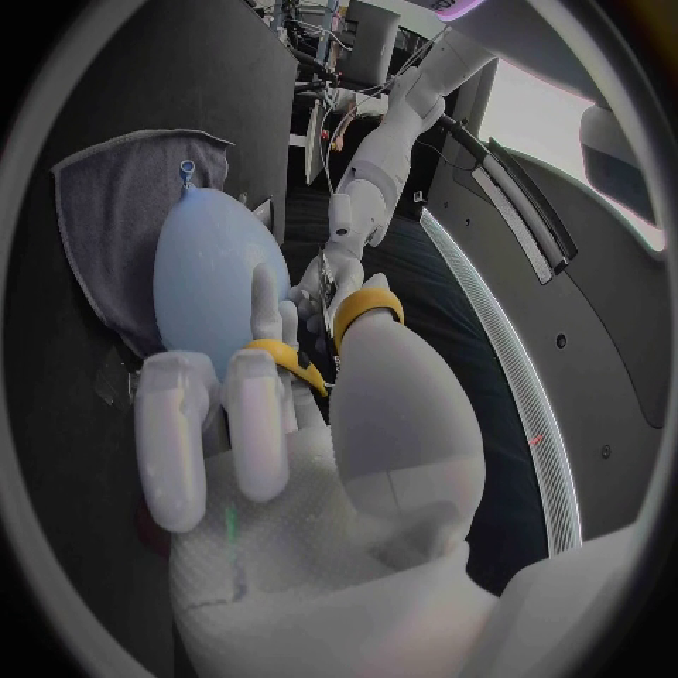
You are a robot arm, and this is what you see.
**Question:** What's the z-distance of the spot at pixel (245, 197) from the camera in metres? A rough figure will do. Leave out the unit.
**Answer:** 0.4

**Question:** How far into the scene is the spot at pixel (432, 274), counting from the camera in metres? A rough figure will do. Leave out the unit.
**Answer:** 1.7

**Question:** What distance is the spot at pixel (496, 427) from the camera at in metres? A rough figure will do. Leave out the unit.
**Answer:** 0.9

**Question:** How far off is the spot at pixel (490, 249) from whoever took this picture in metres? A rough figure will do. Leave out the unit.
**Answer:** 1.3

**Question:** What distance separates the spot at pixel (490, 249) from the spot at pixel (432, 274) in metres? A rough figure will do. Leave out the unit.
**Answer:** 0.6

**Question:** Distance of the spot at pixel (393, 271) from the lens in metres? A rough figure will do. Leave out the unit.
**Answer:** 1.5

